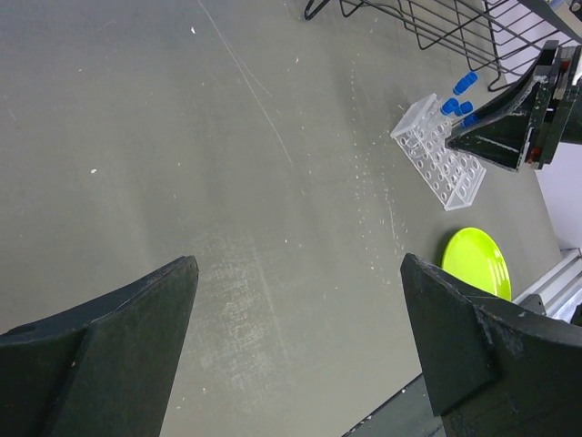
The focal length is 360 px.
lens-to-spot at (217, 318) distance: 0.289 m.
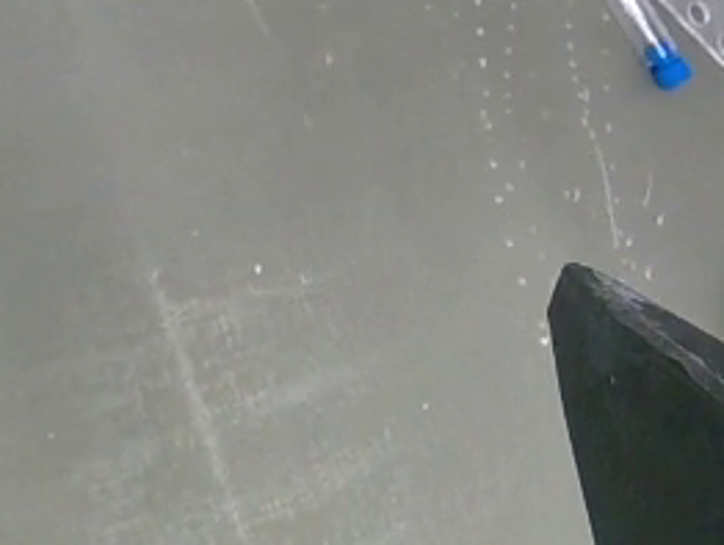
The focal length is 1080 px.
lens-to-spot at (714, 56) distance: 0.456 m.
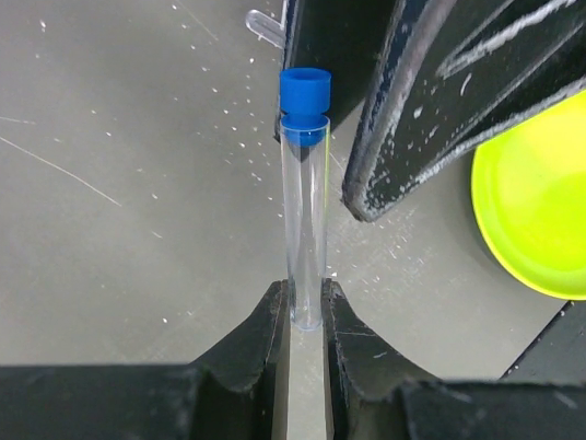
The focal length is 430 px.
lens-to-spot at (530, 335) distance: 0.287 m.
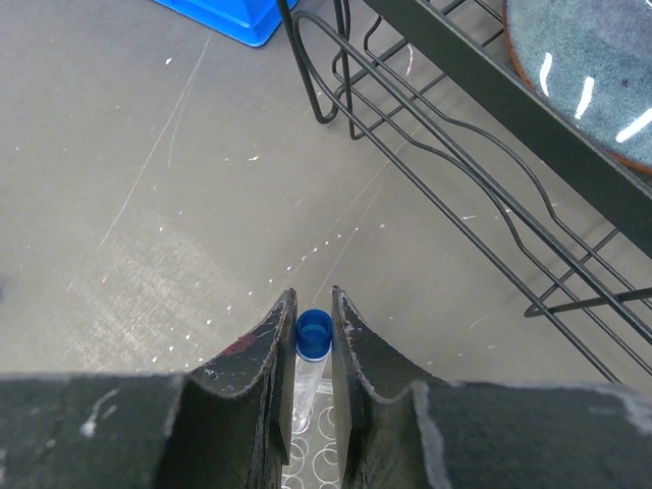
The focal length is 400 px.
lens-to-spot at (267, 143) distance: 0.273 m.
